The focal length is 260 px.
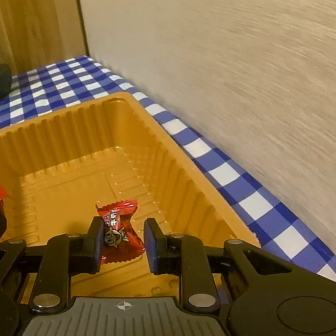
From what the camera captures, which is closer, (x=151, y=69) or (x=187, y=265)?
(x=187, y=265)

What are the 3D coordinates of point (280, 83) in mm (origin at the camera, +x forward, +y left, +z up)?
(223, -107, 77)

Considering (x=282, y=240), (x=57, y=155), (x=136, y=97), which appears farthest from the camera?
(x=136, y=97)

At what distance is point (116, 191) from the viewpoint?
29.6cm

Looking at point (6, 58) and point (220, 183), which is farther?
point (6, 58)

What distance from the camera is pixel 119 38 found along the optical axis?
481mm

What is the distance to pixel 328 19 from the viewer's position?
0.149m

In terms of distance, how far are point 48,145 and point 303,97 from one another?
0.297 m

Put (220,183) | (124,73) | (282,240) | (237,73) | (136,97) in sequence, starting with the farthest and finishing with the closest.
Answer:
(124,73) → (136,97) → (220,183) → (237,73) → (282,240)

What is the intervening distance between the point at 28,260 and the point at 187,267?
0.171 feet

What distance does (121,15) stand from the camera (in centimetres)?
43.1

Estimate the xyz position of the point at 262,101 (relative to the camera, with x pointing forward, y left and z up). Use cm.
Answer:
(25.3, -9.8, 6.6)

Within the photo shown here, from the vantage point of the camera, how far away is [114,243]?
13.4 centimetres

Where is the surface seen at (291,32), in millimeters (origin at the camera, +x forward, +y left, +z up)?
(186, -109, 111)

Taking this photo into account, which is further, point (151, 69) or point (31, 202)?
point (151, 69)

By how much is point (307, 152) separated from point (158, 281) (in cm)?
17.8

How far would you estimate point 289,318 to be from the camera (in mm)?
51

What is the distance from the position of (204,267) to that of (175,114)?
35.9 cm

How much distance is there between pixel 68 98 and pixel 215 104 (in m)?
0.305

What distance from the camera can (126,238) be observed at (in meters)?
0.137

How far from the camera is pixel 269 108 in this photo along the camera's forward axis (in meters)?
0.248

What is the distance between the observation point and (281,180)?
0.883ft

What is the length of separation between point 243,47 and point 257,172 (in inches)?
5.51
